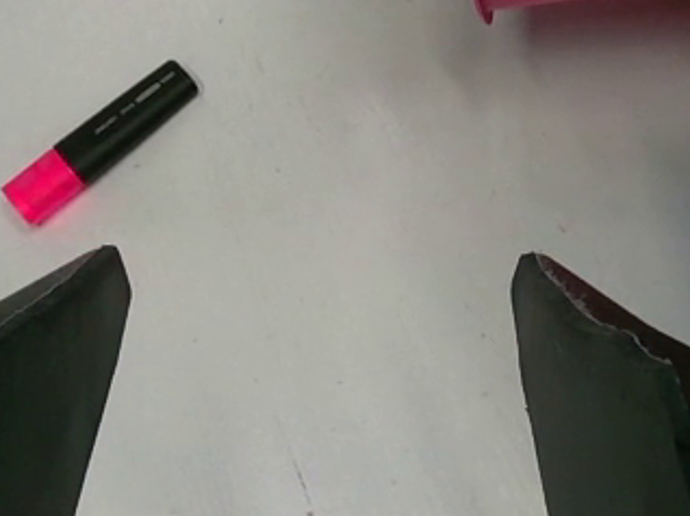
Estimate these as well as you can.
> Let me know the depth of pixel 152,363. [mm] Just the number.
377
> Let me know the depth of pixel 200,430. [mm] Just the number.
362
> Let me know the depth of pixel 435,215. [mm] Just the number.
376
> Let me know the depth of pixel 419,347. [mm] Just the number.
357
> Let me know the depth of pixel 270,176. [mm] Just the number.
399
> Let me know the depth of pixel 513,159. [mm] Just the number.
378
